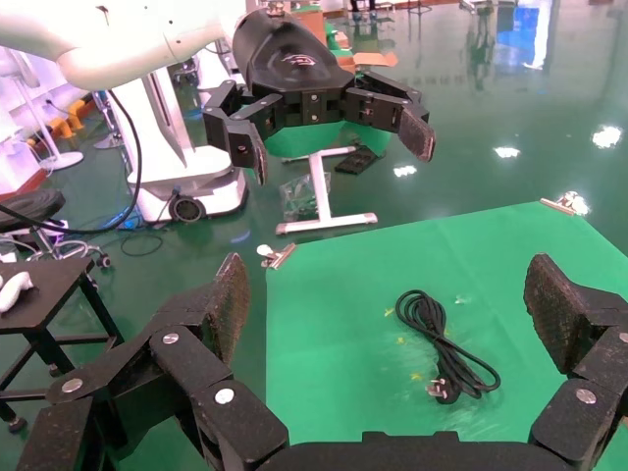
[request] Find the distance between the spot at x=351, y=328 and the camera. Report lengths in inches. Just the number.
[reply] 24.3
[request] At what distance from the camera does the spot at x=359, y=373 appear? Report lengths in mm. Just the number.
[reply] 548
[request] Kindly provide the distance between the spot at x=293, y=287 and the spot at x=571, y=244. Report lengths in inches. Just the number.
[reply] 19.4
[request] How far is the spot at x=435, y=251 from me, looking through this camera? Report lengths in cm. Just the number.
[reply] 74.8
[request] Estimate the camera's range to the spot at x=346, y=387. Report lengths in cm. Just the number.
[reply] 53.4
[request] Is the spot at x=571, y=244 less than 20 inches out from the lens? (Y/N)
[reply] N
